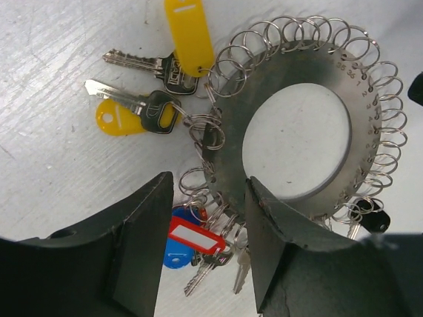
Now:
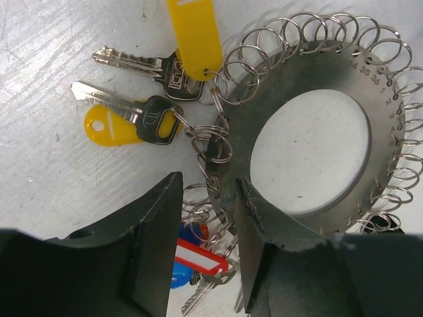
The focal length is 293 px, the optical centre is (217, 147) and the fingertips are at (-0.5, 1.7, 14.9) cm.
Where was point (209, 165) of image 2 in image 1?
[205, 152]
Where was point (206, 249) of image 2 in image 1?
[205, 229]
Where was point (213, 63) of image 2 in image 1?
[206, 61]
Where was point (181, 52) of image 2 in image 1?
[178, 53]
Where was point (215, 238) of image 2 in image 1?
[212, 218]
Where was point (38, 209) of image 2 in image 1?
[55, 193]
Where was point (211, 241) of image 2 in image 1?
[209, 221]
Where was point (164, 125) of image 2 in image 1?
[165, 116]
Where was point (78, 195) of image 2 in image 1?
[90, 181]
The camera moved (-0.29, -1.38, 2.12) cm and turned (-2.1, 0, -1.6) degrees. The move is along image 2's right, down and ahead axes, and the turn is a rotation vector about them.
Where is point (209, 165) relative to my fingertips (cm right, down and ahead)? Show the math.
Match in image 1: (205, 152)
Lens distortion: small
Corrected for the turn = (205, 152) rotated by (2.1, 0, 1.6) degrees = (205, 141)
Disparity in y = 141 - 165 = -24 px
Pixels from centre = 141 - 147 = -6 px
Depth = (focal length · move down - pixels from centre · move ahead) / disparity = (293 · (-1.38) - (-6) · 2.12) / (-24) = (-404.34 - (-12.72)) / (-24) = -391.62 / (-24) = 16.3 cm
Right of the camera = (x - centre x) · depth / focal length = (209 - 217) · 16.3 / 293 = -0.4 cm
Down from the camera = (y - centre y) · depth / focal length = (165 - 147) · 16.3 / 293 = 1.0 cm
Offset = (right, down, depth) - fingertips = (-0.4, 1.0, 16.3) - (-0.5, 1.7, 14.9) = (0.1, -0.7, 1.4) cm
If I closed now, would that point be between the fingertips? maybe
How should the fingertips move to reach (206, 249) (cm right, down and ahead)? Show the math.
Match in image 1: (205, 229)
Lens distortion: small
Corrected for the turn = (205, 229) rotated by (2.1, 0, 1.6) degrees = (203, 217)
Disparity in y = 217 - 249 = -32 px
Pixels from centre = 217 - 147 = 70 px
Depth = (focal length · move down - pixels from centre · move ahead) / disparity = (293 · (-1.38) - 70 · 2.12) / (-32) = (-404.34 - 148.4) / (-32) = -552.74 / (-32) = 17.3 cm
Right of the camera = (x - centre x) · depth / focal length = (206 - 217) · 17.3 / 293 = -0.6 cm
Down from the camera = (y - centre y) · depth / focal length = (249 - 147) · 17.3 / 293 = 6.0 cm
Offset = (right, down, depth) - fingertips = (-0.6, 6.0, 17.3) - (-0.5, 1.7, 14.9) = (-0.1, 4.3, 2.4) cm
If I closed now, would that point be between the fingertips? no
